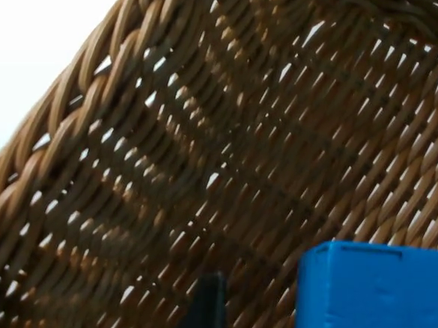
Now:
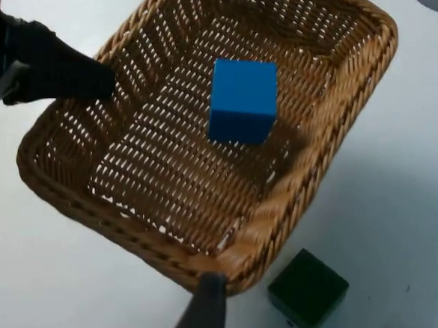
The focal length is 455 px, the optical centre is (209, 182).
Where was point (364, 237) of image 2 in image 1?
out of view
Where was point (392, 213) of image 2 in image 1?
out of view
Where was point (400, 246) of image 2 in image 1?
out of view
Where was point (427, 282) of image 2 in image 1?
out of view
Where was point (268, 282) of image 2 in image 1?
out of view
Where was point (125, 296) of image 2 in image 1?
out of view
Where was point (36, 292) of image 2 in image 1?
out of view
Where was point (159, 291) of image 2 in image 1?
out of view
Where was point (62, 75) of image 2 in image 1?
out of view
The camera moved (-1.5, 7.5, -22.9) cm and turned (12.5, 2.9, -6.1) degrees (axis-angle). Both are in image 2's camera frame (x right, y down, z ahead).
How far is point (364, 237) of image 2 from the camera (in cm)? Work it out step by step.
Same point in image 1: out of view, so can't triangulate
Depth ≈ 45.2 cm
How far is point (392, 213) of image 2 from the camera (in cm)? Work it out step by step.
Same point in image 1: out of view, so can't triangulate
Depth ≈ 46.0 cm
